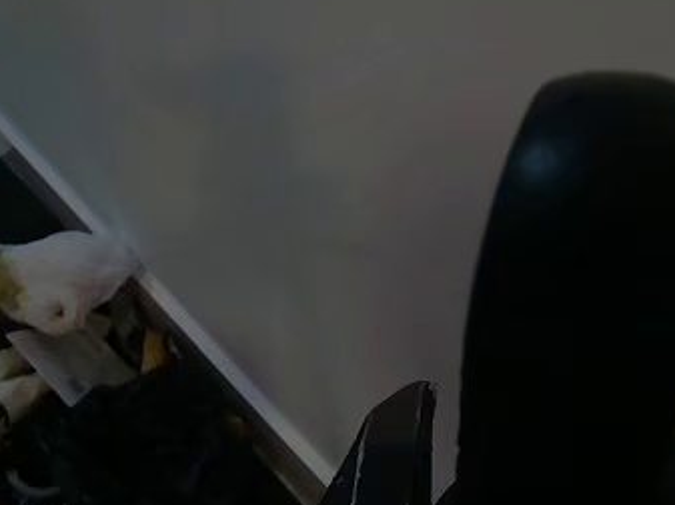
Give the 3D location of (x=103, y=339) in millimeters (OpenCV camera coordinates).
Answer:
(-243, 92, 892)

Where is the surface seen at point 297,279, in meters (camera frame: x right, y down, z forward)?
(-0.026, 0.019, 0.576)

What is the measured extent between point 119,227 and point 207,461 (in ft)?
0.929

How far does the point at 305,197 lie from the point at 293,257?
6.9 centimetres

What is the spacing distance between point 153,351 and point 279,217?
312mm

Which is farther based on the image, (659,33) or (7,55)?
(7,55)

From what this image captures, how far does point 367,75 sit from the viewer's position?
387 millimetres

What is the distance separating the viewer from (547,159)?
63mm

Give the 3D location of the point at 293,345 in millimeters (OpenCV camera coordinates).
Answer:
(-33, 74, 652)

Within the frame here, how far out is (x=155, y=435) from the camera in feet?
2.500

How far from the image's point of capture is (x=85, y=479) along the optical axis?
2.539 ft

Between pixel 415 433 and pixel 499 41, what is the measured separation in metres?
0.244

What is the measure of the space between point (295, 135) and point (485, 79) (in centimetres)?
17.4

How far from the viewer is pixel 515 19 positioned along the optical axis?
294mm

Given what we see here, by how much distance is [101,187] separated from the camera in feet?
2.863

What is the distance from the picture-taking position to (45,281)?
2.733ft

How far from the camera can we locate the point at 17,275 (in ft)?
2.715

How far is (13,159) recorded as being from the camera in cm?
108.1

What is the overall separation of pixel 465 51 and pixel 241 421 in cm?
54.7
